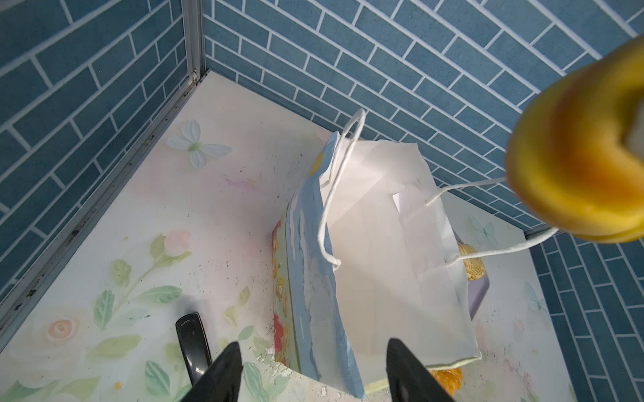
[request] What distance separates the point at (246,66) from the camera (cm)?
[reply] The camera is 56.8 centimeters from the point at (246,66).
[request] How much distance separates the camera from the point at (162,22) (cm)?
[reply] Somewhere near 42.8 centimeters.
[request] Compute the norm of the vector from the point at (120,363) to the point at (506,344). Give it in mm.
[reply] Straight line: 784 millimeters.
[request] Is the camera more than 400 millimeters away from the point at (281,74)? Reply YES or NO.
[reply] YES.
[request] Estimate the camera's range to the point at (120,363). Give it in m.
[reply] Depth: 0.295 meters.
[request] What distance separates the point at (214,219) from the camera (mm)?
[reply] Maybe 415 millimeters.
